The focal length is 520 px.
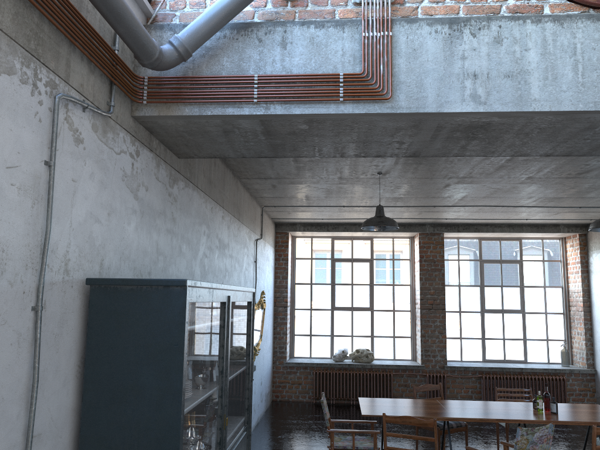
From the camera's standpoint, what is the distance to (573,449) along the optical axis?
787 cm

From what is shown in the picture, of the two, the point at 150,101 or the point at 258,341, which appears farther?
the point at 258,341

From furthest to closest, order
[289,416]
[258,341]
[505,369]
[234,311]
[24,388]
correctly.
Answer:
[505,369] → [289,416] → [258,341] → [234,311] → [24,388]

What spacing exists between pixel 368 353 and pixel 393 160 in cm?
614

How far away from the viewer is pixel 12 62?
7.43 feet

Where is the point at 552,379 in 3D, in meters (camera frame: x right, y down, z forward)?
(5.26, 3.21, 10.82)

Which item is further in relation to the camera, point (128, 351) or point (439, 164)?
point (439, 164)

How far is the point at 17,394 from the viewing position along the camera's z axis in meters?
2.32

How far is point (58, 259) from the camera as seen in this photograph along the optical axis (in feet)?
8.68

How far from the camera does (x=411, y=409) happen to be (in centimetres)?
627

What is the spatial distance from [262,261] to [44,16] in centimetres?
754

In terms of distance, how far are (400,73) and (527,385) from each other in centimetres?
953

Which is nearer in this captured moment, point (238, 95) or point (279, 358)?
point (238, 95)

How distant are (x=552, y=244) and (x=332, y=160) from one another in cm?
803

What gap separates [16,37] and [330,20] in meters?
2.01

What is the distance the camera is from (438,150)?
428 cm

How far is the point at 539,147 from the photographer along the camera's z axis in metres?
4.14

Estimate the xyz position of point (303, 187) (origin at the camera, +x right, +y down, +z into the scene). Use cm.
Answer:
(5, -57, 800)

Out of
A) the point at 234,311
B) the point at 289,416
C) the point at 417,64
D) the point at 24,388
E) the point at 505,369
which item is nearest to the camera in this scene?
the point at 24,388

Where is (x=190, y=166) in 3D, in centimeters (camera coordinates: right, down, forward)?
(-105, -57, 501)

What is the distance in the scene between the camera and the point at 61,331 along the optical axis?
2.68 m

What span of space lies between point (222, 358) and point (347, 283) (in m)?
8.66

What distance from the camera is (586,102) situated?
3.35 m
